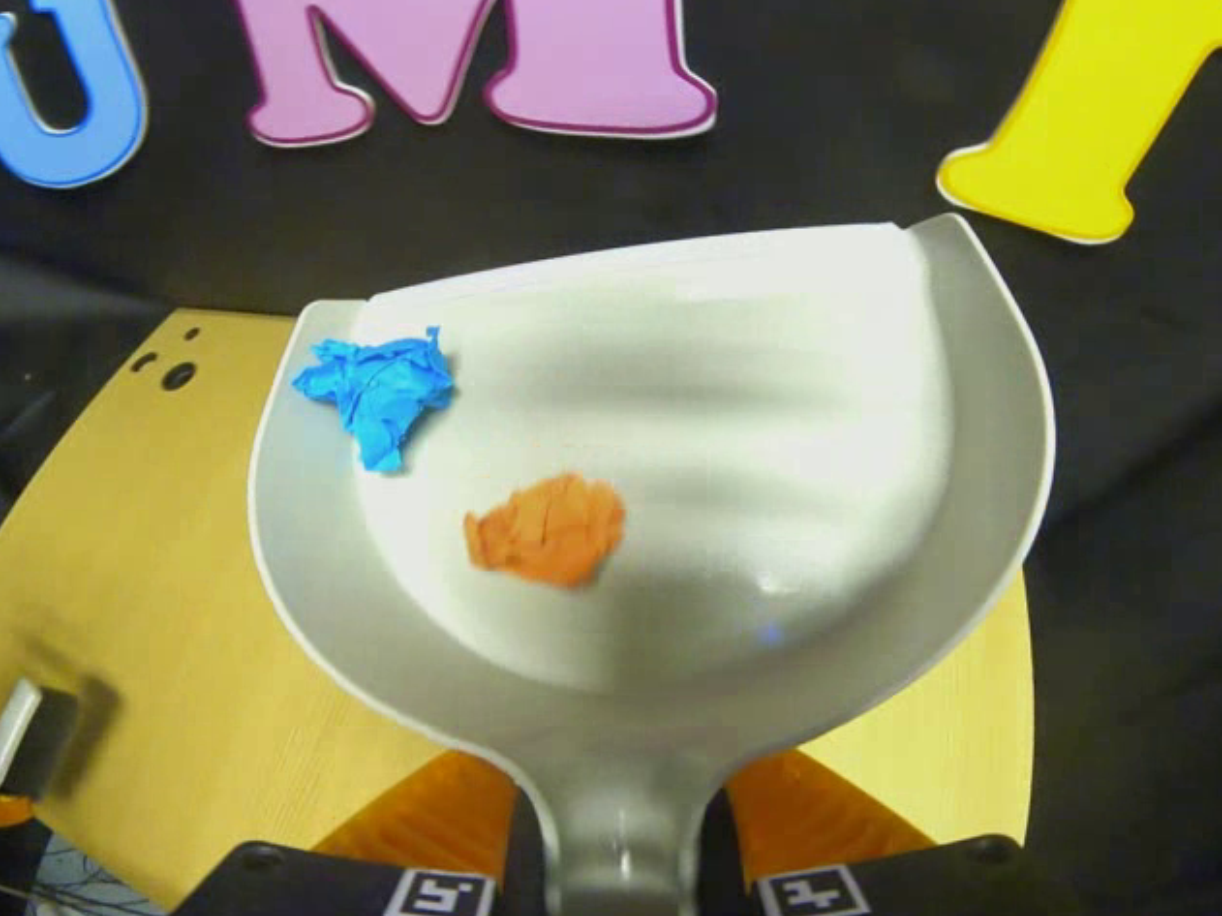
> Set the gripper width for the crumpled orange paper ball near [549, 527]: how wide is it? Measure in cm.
4.2 centimeters
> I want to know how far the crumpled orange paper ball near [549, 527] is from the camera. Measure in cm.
17.2 centimeters
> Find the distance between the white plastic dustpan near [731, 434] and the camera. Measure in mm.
173 millimeters
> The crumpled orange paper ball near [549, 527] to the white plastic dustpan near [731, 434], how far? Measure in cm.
5.9 centimeters
